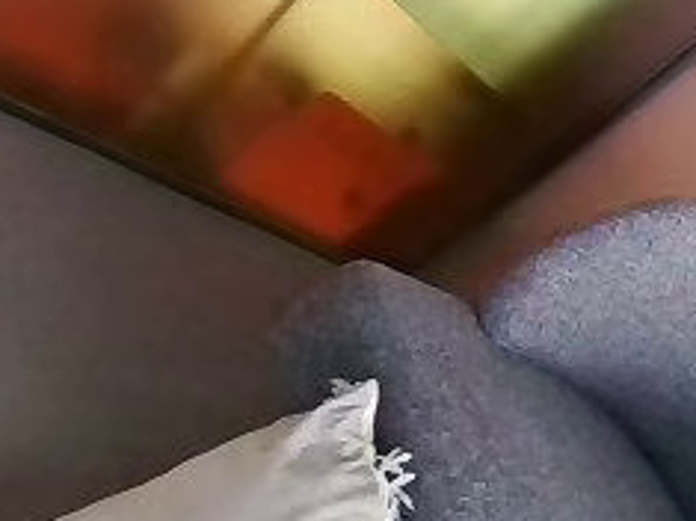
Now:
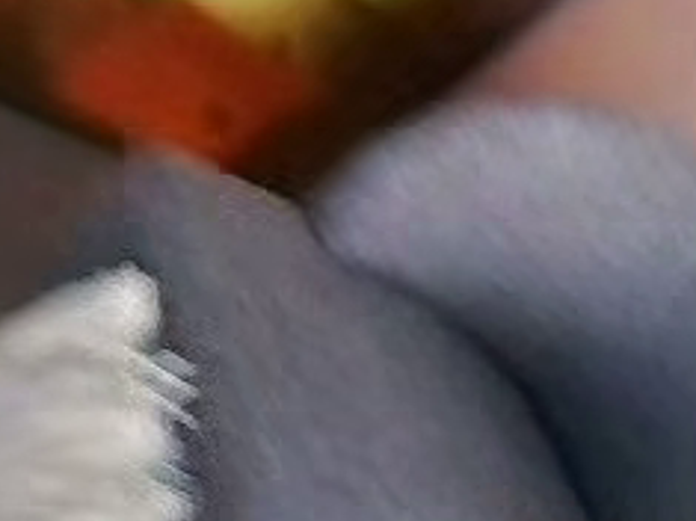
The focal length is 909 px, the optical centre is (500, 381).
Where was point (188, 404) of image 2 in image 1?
[411, 489]
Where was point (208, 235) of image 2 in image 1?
[413, 339]
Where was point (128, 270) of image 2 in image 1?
[354, 373]
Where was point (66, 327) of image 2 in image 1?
[320, 428]
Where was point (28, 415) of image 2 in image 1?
[302, 506]
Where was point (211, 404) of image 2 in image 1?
[430, 489]
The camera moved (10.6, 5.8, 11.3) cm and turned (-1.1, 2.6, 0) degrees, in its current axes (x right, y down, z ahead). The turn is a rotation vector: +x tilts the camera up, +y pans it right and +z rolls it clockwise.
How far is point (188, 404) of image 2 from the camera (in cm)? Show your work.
Match in image 1: (411, 489)
Lens distortion: small
With the camera's turn undone = (411, 489) rotated by (1.1, -2.6, 0) degrees = (369, 472)
Parallax in x = 369 − 188 = 181 px
Pixels from centre = 369 − 500 = -131 px
Depth = (focal length × move right − pixels from centre × move ahead) ÷ parallax = (909 × 10.6 − (-131) × 11.3) ÷ 181 = (9635.4 − (-1480.3)) ÷ 181 = 11115.7 ÷ 181 = 61.4 cm
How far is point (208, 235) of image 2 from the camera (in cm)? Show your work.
Match in image 1: (413, 339)
Lens distortion: small
With the camera's turn undone = (413, 339) rotated by (1.1, -2.6, 0) degrees = (371, 321)
Parallax in x = 371 − 208 = 163 px
Pixels from centre = 371 − 500 = -129 px
Depth = (focal length × move right − pixels from centre × move ahead) ÷ parallax = (909 × 10.6 − (-129) × 11.3) ÷ 163 = (9635.4 − (-1457.7)) ÷ 163 = 11093.1 ÷ 163 = 68.1 cm
